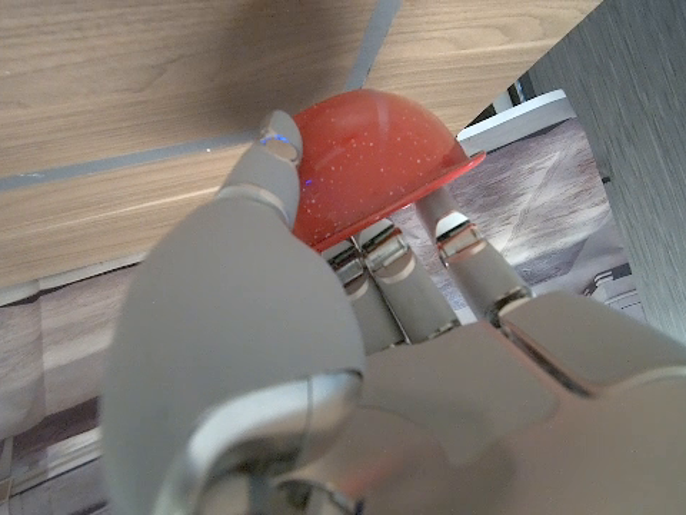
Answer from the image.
Q: Along the viewing direction, how far away is the surface at (126, 211)?
A: From the viewpoint of this photo, the surface at (126, 211) is 0.35 metres away.
Q: The surface at (197, 33): more than 0.12 metres from the lens or not?
A: Yes.
Q: Give the depth of the surface at (73, 474) relative to the camera.
A: The depth of the surface at (73, 474) is 0.36 metres.
Q: Measure the straight-line distance from the surface at (360, 53) to the surface at (663, 55).
A: The distance of the surface at (360, 53) from the surface at (663, 55) is about 1.60 metres.
